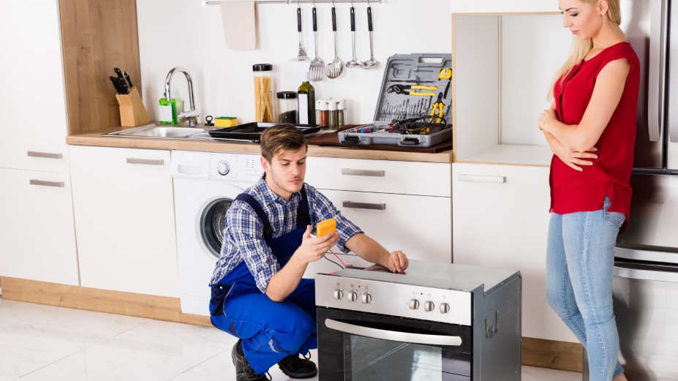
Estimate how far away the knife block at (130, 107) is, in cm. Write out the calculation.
Edges: (132, 87), (141, 125)
Actual size ≈ 19.0 cm
Apparent size = sqrt((141 - 132)^2 + (125 - 87)^2) = 39 px
Focal length ≈ 880 px
Distance from the camera = focal length * actual size / apparent size = 880 * 19.0 / 39 = 428.7 cm
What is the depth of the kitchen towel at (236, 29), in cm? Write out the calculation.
Edges: (239, 0), (239, 51)
Actual size ≈ 23.5 cm
Apparent size = 51 - 0 = 51 px
Distance from the camera = focal length * actual size / apparent size = 880 * 23.5 / 51 = 405.5 cm
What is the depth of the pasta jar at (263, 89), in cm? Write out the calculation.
Edges: (262, 63), (265, 123)
Actual size ≈ 27.7 cm
Apparent size = sqrt((265 - 262)^2 + (123 - 63)^2) = 60 px
Distance from the camera = focal length * actual size / apparent size = 880 * 27.7 / 60 = 406.3 cm
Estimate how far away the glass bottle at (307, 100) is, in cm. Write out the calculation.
Edges: (305, 80), (307, 124)
Actual size ≈ 19.9 cm
Apparent size = sqrt((307 - 305)^2 + (124 - 80)^2) = 44 px
Distance from the camera = focal length * actual size / apparent size = 880 * 19.9 / 44 = 398.0 cm
